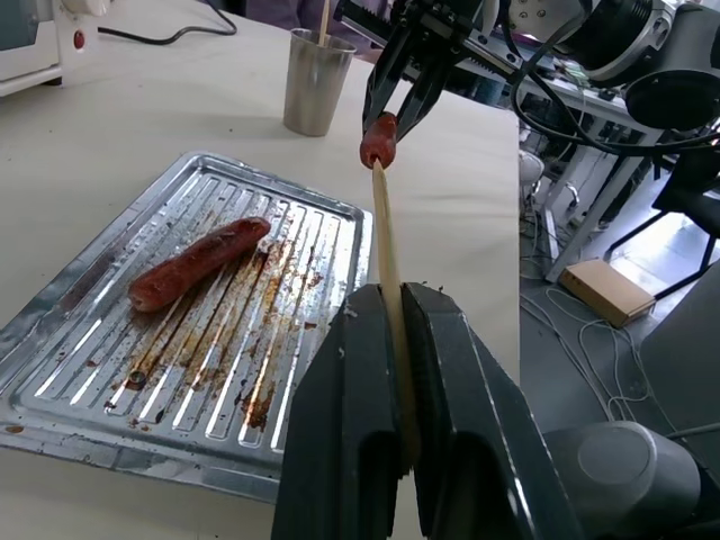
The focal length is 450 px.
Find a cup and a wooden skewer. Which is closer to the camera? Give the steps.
Cup: pixel (314, 81), depth: about 41.6 cm
Wooden skewer: pixel (385, 264), depth: about 10.4 cm
Depths: 10.4 < 41.6
Answer: wooden skewer
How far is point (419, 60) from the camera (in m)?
0.279
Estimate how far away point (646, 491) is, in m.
0.331
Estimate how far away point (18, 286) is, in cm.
19.7
